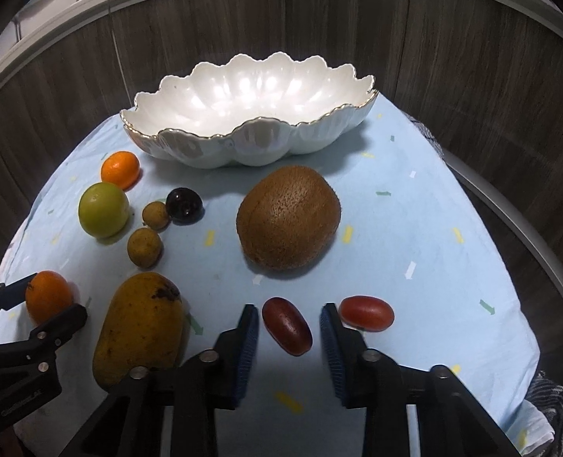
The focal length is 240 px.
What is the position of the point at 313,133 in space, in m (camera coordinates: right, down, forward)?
(0.022, -0.069, 0.163)

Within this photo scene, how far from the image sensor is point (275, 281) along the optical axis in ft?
0.458

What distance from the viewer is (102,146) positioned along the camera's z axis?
28.8cm

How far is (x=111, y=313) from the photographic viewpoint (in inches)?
3.74

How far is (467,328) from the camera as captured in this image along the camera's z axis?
106 mm

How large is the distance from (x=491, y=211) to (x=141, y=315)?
472 millimetres

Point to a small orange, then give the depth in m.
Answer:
(120, 170), 0.194 m

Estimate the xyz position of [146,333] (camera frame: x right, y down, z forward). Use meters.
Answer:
(-0.062, 0.047, 0.090)

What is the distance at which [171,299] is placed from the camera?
0.107 meters

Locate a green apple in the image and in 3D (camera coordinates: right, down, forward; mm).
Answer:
(103, 210), at (-138, -17, 148)

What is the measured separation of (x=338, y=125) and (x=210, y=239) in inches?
4.92

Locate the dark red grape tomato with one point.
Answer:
[286, 325]

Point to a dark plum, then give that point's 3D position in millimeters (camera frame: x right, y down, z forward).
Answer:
[184,204], at (-70, -18, 164)

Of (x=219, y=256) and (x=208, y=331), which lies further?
(x=219, y=256)

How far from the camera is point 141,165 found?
238mm

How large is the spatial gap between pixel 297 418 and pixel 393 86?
0.497 meters

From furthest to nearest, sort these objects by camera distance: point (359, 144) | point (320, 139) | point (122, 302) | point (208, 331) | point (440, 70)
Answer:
point (440, 70), point (359, 144), point (320, 139), point (208, 331), point (122, 302)

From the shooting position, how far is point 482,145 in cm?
26.3

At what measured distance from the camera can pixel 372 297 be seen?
0.386 feet

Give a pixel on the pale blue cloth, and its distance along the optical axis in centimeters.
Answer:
(421, 221), 16.4 centimeters

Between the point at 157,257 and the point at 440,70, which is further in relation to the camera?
the point at 440,70

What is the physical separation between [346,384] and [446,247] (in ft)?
0.461
